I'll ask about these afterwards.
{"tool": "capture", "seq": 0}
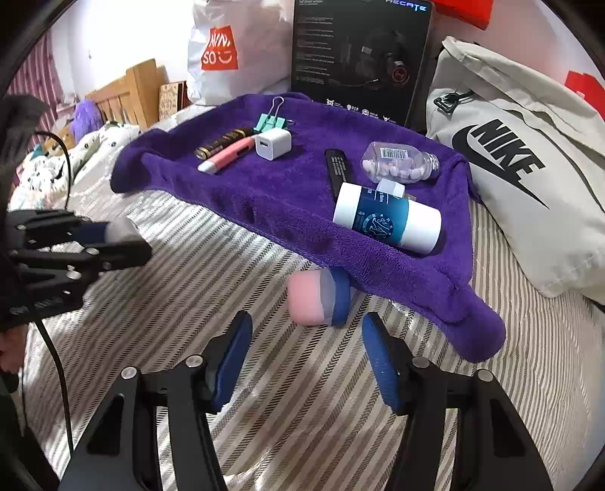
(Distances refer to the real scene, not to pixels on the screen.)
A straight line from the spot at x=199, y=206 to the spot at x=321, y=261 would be 0.124 m long.
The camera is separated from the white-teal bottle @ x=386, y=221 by 0.145 m.
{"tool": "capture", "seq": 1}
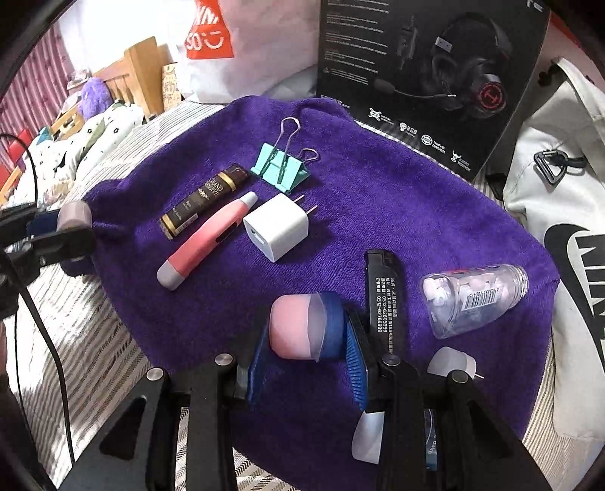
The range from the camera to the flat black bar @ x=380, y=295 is 0.121 m.
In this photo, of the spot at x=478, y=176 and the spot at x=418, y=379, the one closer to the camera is the spot at x=418, y=379.
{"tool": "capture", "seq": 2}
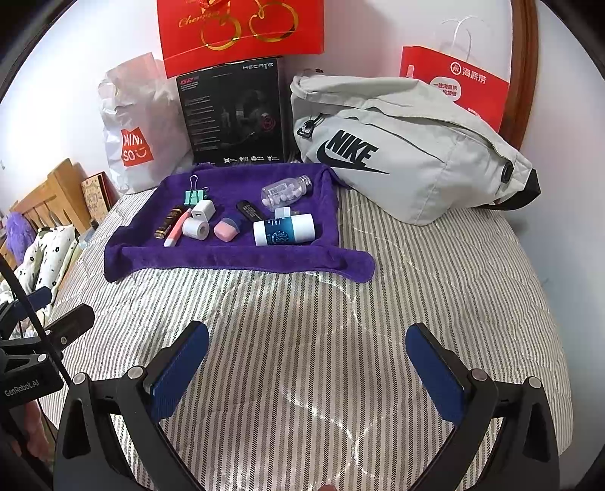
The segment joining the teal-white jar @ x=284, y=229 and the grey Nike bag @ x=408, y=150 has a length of 0.196 m.
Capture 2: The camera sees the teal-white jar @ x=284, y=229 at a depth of 0.280 m.
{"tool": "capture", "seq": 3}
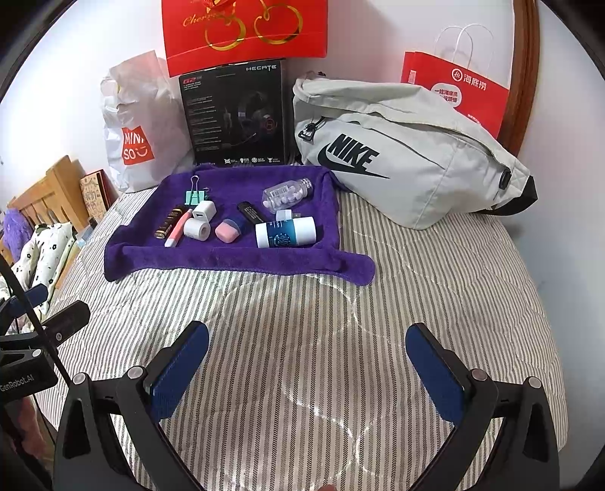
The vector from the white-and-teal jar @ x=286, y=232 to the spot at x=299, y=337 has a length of 0.126 m.
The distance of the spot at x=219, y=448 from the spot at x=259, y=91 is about 0.518 m.
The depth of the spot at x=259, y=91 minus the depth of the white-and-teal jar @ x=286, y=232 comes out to 0.057 m.
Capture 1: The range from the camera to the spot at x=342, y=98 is 0.218 m.
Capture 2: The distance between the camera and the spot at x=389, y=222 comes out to 0.339 m.
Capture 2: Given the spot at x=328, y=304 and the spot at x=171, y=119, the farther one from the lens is the spot at x=171, y=119.
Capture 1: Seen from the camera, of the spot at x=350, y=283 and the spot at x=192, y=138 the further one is the spot at x=192, y=138.
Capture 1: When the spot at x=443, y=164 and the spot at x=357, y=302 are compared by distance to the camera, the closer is the spot at x=357, y=302.
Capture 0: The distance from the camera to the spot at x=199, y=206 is 0.193 m.
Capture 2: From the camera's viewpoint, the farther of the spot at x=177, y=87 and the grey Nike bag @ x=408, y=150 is the spot at x=177, y=87.
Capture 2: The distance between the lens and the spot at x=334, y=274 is 0.275 m.
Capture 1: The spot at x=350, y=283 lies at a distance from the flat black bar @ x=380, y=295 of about 0.021 m.
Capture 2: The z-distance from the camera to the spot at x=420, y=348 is 0.092 m.
